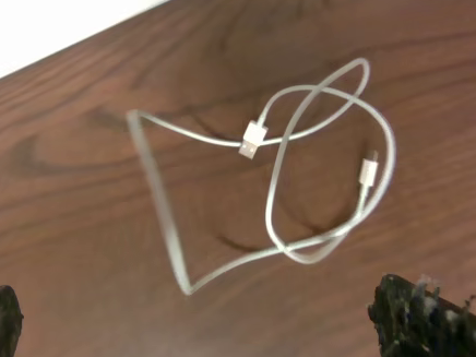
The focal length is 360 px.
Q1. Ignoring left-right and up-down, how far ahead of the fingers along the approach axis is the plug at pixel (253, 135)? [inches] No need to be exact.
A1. about 7 inches

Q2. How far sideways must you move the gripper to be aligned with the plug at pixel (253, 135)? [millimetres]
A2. right: 49 millimetres

